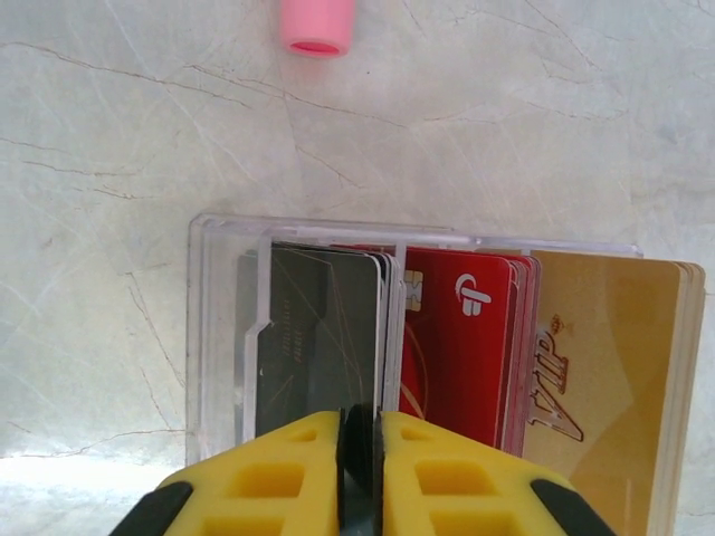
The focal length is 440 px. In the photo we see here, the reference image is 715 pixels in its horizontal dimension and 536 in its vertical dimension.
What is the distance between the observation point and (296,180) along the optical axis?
0.150 meters

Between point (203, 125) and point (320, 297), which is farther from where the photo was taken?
point (203, 125)

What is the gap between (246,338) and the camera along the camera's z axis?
0.144 metres

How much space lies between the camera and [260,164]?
146 mm

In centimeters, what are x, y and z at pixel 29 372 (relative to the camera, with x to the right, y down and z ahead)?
(-9.7, 3.1, 13.1)

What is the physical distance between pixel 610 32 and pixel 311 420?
20.2 cm

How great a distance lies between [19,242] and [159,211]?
3.9 centimetres

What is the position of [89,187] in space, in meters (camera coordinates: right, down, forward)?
(-0.079, -0.025, 0.131)

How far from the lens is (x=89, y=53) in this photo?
127 mm

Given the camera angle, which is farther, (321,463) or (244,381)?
(244,381)

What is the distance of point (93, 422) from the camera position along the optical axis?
138 millimetres

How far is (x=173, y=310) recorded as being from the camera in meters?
0.142

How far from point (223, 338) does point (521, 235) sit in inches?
4.88

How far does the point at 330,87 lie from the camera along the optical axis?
5.90 inches

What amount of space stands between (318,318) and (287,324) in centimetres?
1.6

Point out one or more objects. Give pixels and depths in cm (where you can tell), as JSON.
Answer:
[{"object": "dark card", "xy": [320, 335], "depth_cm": 10.2}, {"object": "tan-yellow card", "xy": [609, 357]}, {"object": "pink cap", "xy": [317, 25], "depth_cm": 12.8}, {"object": "red card", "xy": [458, 335]}, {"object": "clear rack", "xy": [218, 335]}]

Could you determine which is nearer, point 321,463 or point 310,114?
point 321,463

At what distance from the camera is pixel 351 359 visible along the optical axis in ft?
0.301
